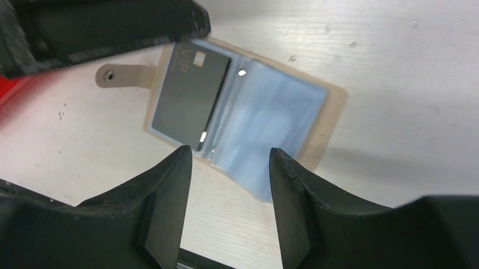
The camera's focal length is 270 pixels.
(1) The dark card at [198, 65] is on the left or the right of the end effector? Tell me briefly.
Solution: To reach the dark card at [198, 65], the hand has to go left.
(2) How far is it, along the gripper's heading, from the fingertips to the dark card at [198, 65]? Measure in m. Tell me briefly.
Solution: The gripper's remaining advance to be level with the dark card at [198, 65] is 0.106 m.
